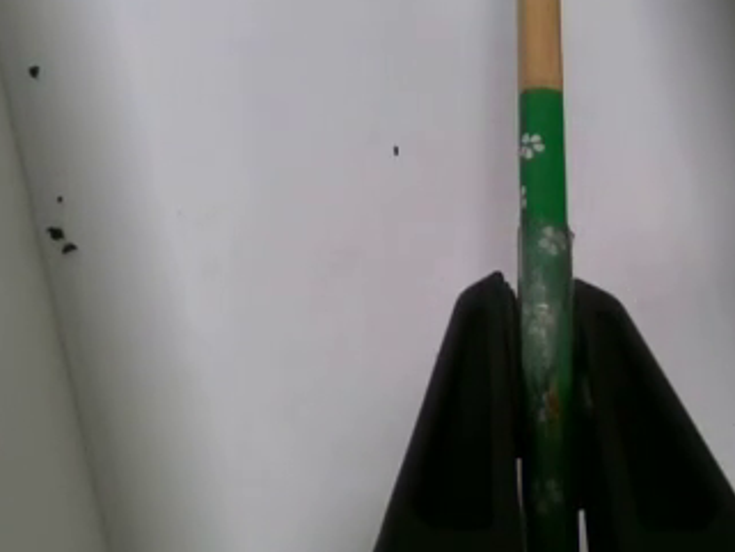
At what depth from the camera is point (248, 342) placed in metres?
0.214

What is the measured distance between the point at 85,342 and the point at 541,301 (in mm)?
147

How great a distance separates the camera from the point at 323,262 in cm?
21.1

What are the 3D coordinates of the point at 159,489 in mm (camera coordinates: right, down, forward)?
(-57, 60, 215)

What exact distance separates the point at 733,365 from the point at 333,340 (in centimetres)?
11.5

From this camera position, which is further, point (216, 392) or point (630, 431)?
point (216, 392)

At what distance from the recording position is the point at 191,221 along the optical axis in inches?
8.43

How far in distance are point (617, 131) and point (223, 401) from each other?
0.136 meters

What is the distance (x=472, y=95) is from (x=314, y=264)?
0.213 ft

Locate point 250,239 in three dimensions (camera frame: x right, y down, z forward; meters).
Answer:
(-0.031, -0.009, 0.214)

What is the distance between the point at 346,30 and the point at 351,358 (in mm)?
91

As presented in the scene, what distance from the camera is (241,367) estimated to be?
21.4 centimetres

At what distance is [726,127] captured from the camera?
0.211 metres

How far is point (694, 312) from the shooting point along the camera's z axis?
0.204m

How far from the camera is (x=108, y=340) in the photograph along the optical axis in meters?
0.215

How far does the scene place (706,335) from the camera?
0.203 m

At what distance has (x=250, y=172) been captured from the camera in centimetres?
21.3

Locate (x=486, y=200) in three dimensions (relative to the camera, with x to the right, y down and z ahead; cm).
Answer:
(3.3, -2.1, 20.8)

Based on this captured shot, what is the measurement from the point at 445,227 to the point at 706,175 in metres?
0.079

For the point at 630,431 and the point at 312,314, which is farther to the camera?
the point at 312,314
